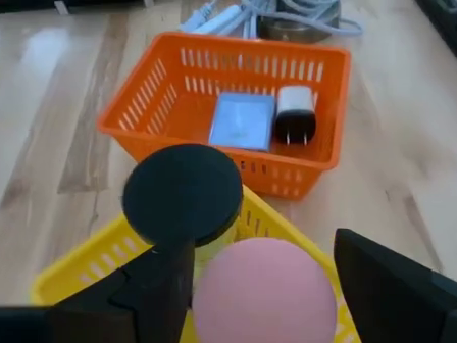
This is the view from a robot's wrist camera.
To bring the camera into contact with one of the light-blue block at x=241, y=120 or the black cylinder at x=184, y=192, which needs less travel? the black cylinder
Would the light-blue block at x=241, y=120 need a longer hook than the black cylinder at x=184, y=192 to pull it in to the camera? yes
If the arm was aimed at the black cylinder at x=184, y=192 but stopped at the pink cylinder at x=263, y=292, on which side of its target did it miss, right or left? right
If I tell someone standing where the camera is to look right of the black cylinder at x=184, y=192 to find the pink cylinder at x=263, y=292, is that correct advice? yes
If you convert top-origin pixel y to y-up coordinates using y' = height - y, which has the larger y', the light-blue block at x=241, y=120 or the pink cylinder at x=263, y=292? the light-blue block
